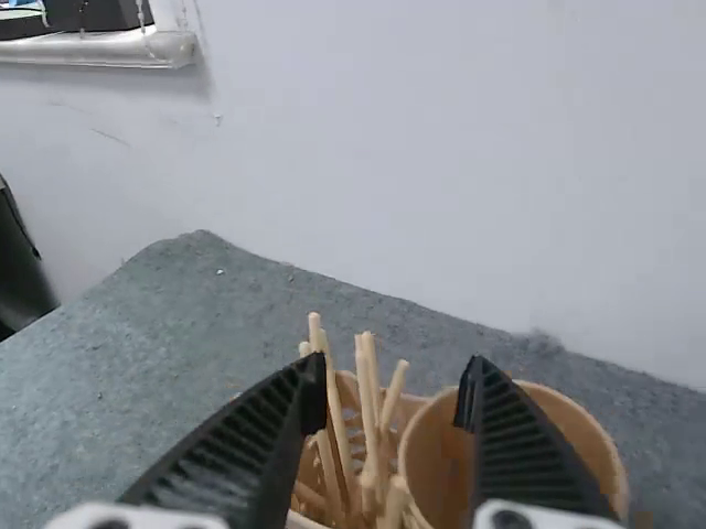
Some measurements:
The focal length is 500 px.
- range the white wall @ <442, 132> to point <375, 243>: 5.7in
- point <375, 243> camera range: 20.1in
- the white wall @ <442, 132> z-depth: 15.9in
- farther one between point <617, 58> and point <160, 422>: Point <160, 422>
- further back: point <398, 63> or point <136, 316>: Point <136, 316>
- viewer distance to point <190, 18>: 18.9in
